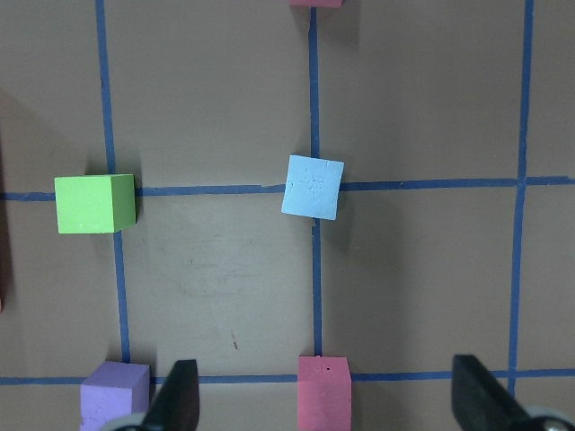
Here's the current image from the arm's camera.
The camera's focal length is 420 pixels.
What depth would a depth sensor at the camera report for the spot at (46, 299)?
0.514 m

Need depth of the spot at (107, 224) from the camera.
0.446 m

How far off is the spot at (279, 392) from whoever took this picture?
0.524 m

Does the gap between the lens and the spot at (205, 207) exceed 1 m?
no

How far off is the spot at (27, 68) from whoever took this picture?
0.479 m

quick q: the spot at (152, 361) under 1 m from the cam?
yes

